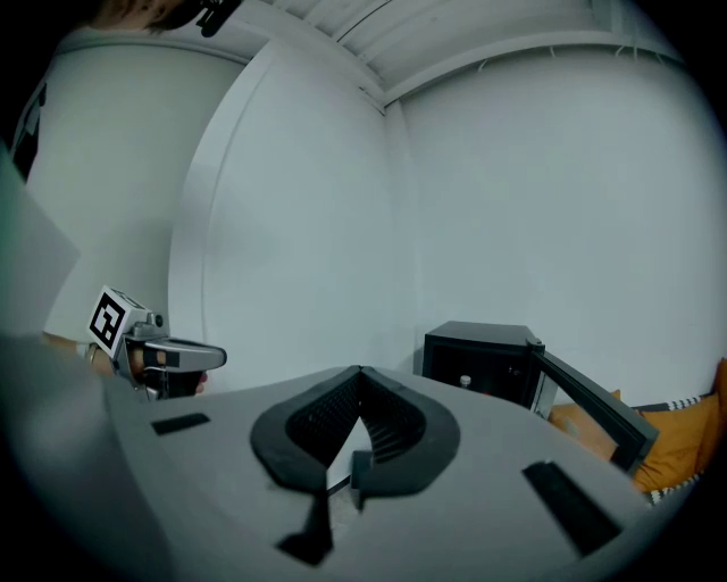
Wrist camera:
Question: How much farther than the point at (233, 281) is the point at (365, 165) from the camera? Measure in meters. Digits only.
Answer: 0.427

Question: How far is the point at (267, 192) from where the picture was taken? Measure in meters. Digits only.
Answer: 0.516

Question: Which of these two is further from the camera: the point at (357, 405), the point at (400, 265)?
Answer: point at (400, 265)

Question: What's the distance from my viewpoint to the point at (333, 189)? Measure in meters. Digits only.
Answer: 0.722

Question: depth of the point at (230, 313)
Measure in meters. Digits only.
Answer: 0.440

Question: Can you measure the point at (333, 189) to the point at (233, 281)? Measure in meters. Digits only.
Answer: 0.571

